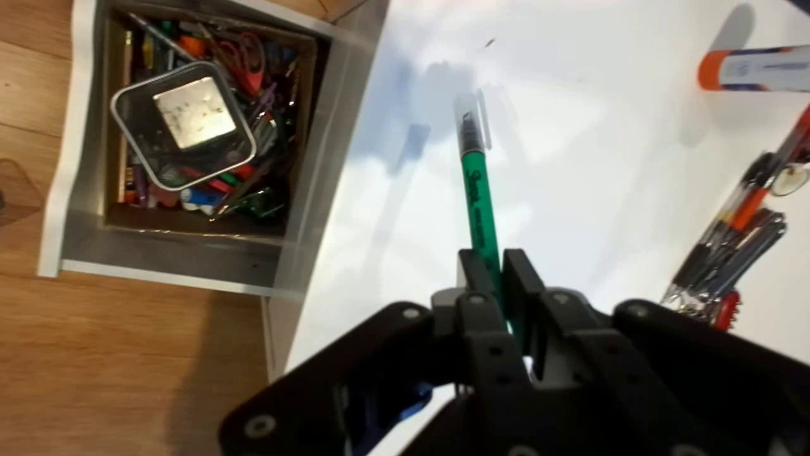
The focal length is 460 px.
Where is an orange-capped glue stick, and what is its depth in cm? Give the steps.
Pixel: (766, 68)
Edges: (753, 49), (753, 91)
Span in pixels = 91 - 49 = 42 px
Physical span ≈ 2.7 cm
Distance = focal length × physical span / span in pixels = 460 × 2.7 / 42 = 29.6 cm
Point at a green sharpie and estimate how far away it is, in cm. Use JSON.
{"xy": [483, 209], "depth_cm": 17.5}
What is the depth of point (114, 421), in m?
1.013
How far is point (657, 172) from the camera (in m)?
0.355
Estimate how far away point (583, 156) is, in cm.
33.0
